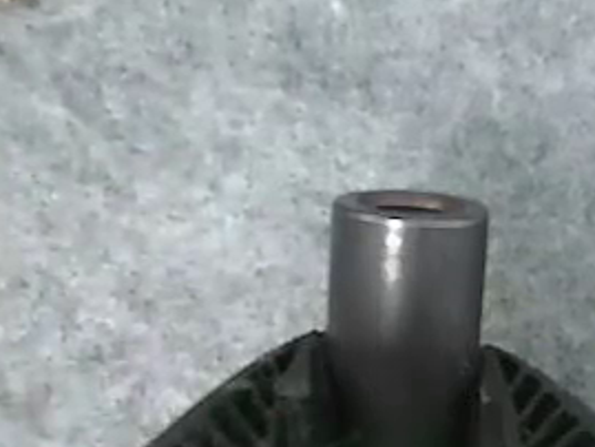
The photo places the black sleeve at pixel (x=401, y=313) at a depth of 0.113 m.
The distance from the surface at (x=308, y=209) to the black sleeve at pixel (x=401, y=313) is 0.033 m.
The range from the camera to the surface at (x=410, y=18) is 0.142 m.
The surface at (x=565, y=21) appears at a camera distance of 0.139 m.
Comparing how far the surface at (x=171, y=102) and the surface at (x=381, y=217) are from the camera, the nearer is the surface at (x=381, y=217).
The surface at (x=308, y=209) lies at roughly 0.142 m from the camera.
The estimated depth of the surface at (x=454, y=138) from the camera is 0.140 m.
From the lens, the surface at (x=573, y=297) is about 0.137 m away.
